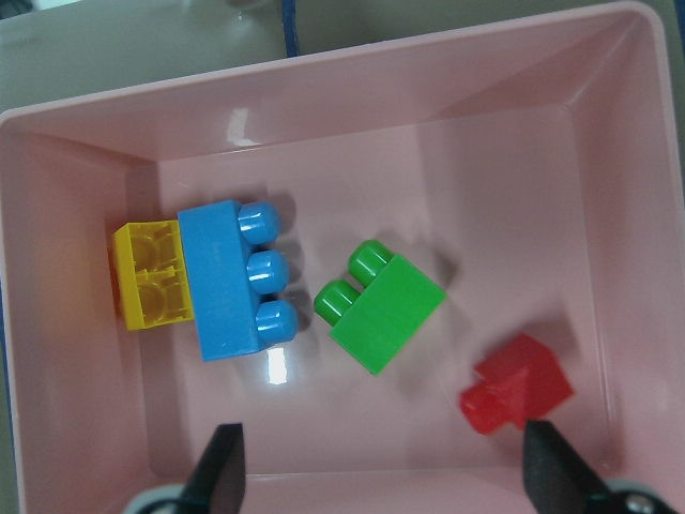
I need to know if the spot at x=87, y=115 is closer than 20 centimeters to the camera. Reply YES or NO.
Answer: NO
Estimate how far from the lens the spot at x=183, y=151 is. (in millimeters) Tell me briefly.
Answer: Seen from the camera, the spot at x=183, y=151 lies at a depth of 334 millimeters.
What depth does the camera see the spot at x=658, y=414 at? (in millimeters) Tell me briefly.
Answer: The spot at x=658, y=414 appears at a camera distance of 233 millimeters.
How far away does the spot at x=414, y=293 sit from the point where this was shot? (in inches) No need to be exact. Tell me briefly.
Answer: Seen from the camera, the spot at x=414, y=293 lies at a depth of 11 inches.
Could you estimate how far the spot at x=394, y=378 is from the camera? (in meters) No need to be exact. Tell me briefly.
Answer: From the lens, the spot at x=394, y=378 is about 0.32 meters away.
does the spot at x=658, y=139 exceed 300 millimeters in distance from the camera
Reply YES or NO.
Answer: NO
